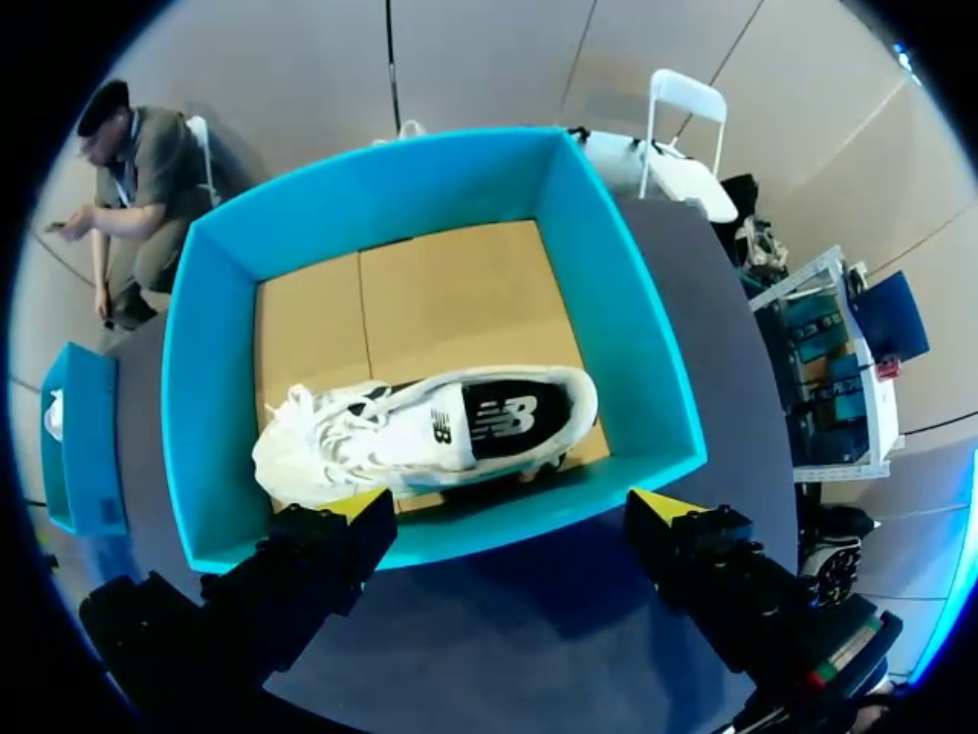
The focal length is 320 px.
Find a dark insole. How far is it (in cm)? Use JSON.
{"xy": [514, 413], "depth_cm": 25.8}
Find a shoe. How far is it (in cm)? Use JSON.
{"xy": [463, 427], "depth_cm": 18.7}
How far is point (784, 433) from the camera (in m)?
0.352
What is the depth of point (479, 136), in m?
0.218
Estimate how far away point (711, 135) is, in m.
1.282
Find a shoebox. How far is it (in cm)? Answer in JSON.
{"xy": [416, 194], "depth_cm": 26.7}
